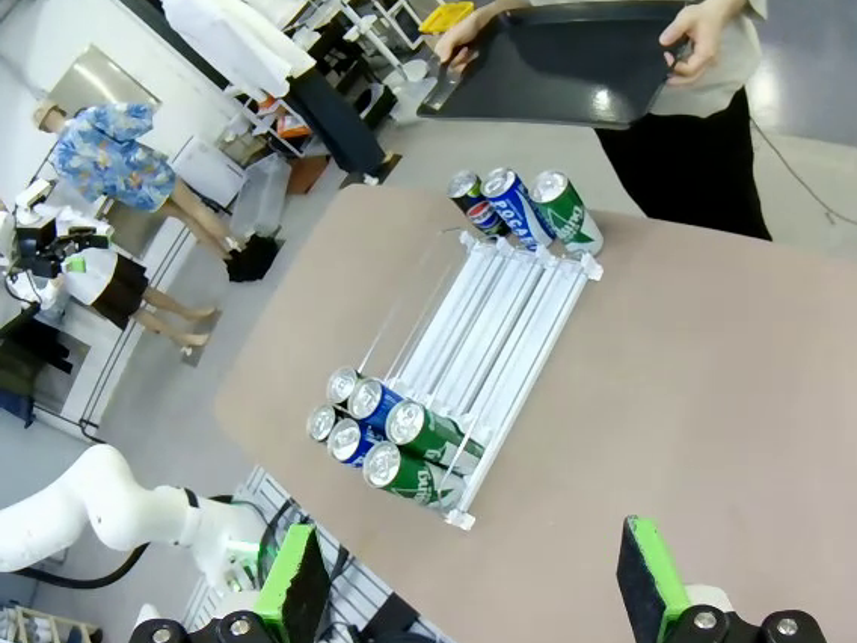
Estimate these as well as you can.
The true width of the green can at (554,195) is 50 mm.
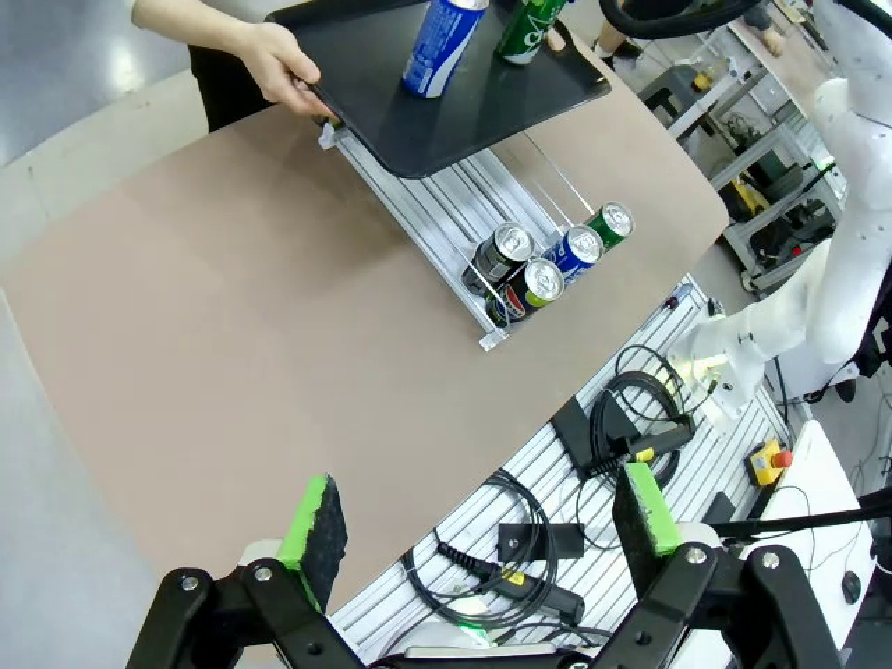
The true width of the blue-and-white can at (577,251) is 62 mm.
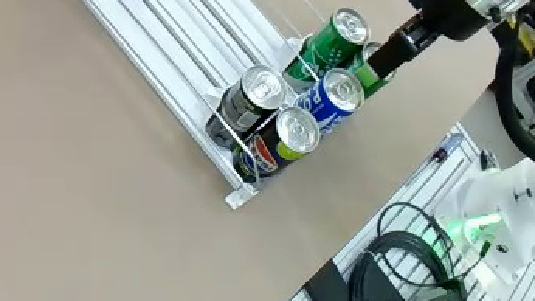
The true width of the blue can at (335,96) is 60 mm.
